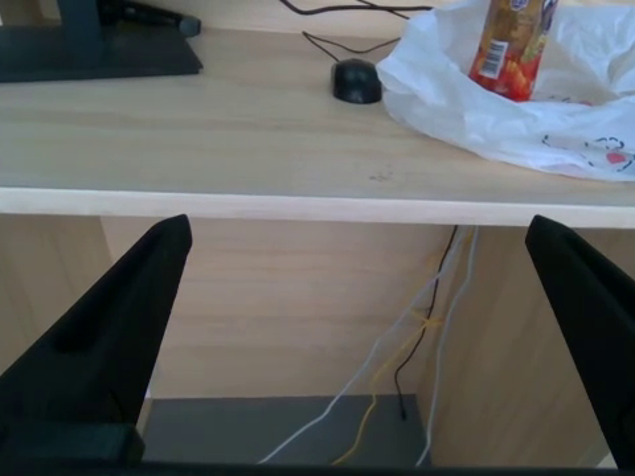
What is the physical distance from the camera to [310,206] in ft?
0.978

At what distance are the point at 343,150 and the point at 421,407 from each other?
0.960 metres

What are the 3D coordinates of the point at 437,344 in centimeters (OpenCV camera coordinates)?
(28.1, 25.3, 101.3)

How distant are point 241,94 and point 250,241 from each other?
47.2 centimetres

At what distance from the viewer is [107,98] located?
40.7 centimetres

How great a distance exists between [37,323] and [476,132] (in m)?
0.663

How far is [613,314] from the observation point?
89 mm

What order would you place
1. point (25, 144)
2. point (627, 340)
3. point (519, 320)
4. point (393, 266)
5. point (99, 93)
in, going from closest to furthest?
point (627, 340) < point (25, 144) < point (99, 93) < point (519, 320) < point (393, 266)

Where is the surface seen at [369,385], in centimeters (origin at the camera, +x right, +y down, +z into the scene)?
(13.8, 39.5, 114.5)

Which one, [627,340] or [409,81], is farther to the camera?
[409,81]

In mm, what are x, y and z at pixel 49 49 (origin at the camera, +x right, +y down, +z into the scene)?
(-281, -198, 462)

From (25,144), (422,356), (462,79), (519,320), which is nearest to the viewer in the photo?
(462,79)

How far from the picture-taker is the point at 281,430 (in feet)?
3.625

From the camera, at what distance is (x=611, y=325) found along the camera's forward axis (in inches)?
3.52

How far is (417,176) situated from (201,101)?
221 mm

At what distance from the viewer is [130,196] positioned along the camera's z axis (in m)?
0.292

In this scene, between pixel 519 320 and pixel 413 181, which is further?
pixel 519 320

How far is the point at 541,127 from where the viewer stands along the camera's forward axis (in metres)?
0.311

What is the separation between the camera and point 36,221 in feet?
2.031

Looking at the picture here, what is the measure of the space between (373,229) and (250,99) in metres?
0.489

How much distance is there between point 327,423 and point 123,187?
3.224ft

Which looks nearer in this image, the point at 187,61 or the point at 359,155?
the point at 359,155

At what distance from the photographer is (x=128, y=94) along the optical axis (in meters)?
0.417
